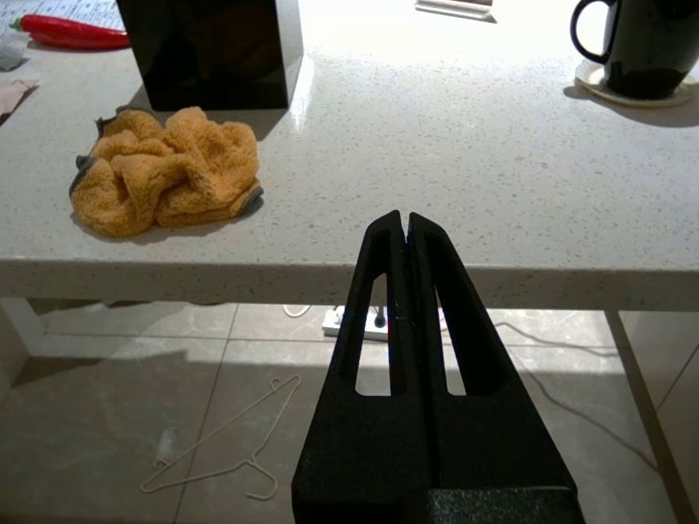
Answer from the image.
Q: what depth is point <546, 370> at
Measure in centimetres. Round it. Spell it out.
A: one hundred thirty-eight centimetres
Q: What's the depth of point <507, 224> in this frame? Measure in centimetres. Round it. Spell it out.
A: thirty-eight centimetres
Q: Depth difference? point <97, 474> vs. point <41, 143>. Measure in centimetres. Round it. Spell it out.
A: seventy-three centimetres
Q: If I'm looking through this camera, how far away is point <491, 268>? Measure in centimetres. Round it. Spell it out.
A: thirty-five centimetres
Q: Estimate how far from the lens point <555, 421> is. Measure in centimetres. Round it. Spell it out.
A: one hundred twenty-seven centimetres
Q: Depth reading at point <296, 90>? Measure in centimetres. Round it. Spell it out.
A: fifty-five centimetres
